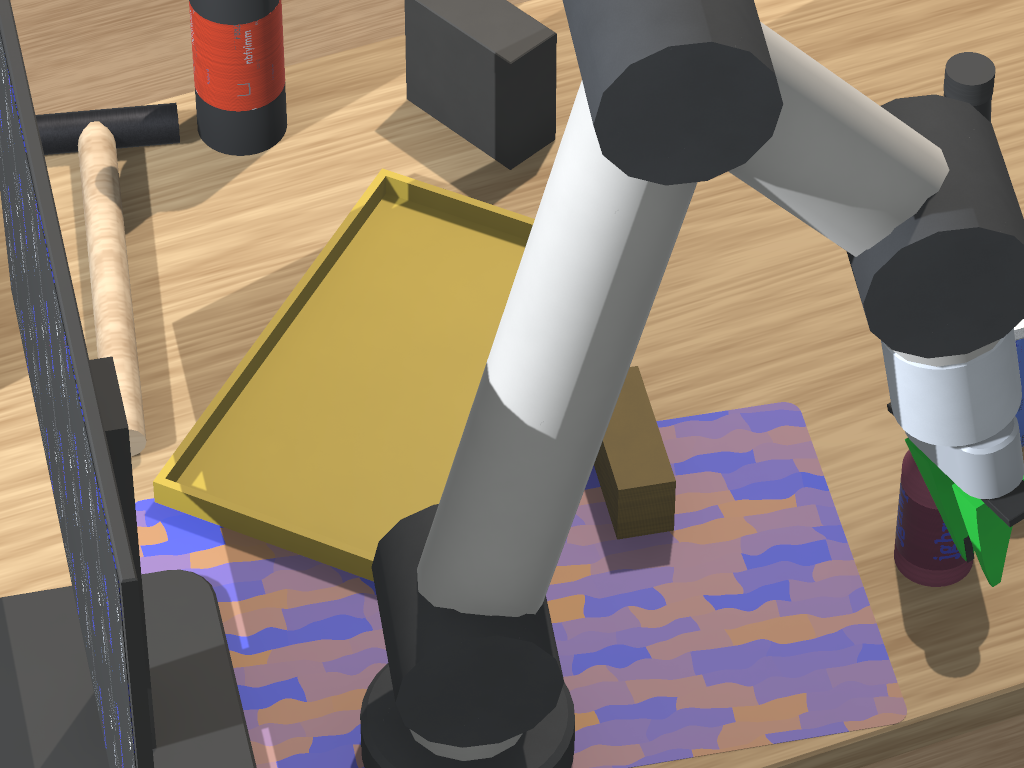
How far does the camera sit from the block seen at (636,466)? 2.71 m
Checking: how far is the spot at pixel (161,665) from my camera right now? 2.65 m
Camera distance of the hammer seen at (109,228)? 2.88 m
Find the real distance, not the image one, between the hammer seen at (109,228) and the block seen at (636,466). 0.41 m
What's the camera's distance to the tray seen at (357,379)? 2.82 m
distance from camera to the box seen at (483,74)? 2.92 m
